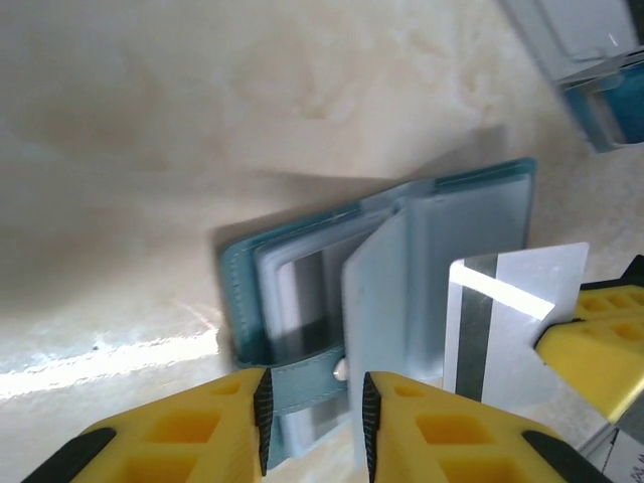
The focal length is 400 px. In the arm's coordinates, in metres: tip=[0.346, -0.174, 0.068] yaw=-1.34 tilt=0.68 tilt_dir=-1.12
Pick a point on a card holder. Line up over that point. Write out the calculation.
Card holder: at (419, 225)
Spot straight below the gripper: (226, 312)
Error right in the image ≈ 0.084 m
Error up in the image ≈ 0.017 m
Image right, in the arm's axes = (cos(yaw), sin(yaw)) = (cos(-1.34), sin(-1.34)) = (0.229, -0.973)
Image up, in the arm's axes = (-sin(yaw), cos(yaw)) = (0.973, 0.229)
Move = error right · image right + error up · image up = 0.084 · (0.229, -0.973) + 0.017 · (0.973, 0.229) = (0.036, -0.078) m
Target = tip + move = (0.346, -0.174) + (0.036, -0.078) = (0.382, -0.252) m
Distance to move = √(0.036² + (-0.078)²) = 0.086 m
Lined up to begin with (within 0.02 m)? 0.086 ≥ 0.02, so no
